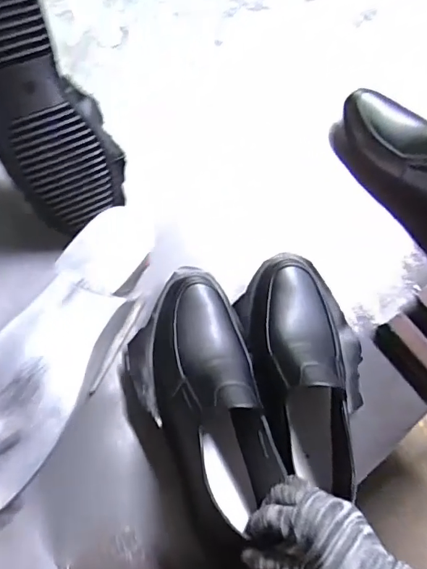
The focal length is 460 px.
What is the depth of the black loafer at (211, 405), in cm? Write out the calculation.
Edge pixels: (170, 281), (248, 519)
Real span ≈ 27.7 cm
Apparent span = √((248 - 170)² + (519 - 281)²) = 250 px
Distance = focal length × real span / apparent span = 460 × 27.7 / 250 = 51.0 cm
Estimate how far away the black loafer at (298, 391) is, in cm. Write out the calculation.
Edge pixels: (279, 254), (349, 500)
Real span ≈ 29.3 cm
Apparent span = √((349 - 279)² + (500 - 254)²) = 256 px
Distance = focal length × real span / apparent span = 460 × 29.3 / 256 = 52.6 cm
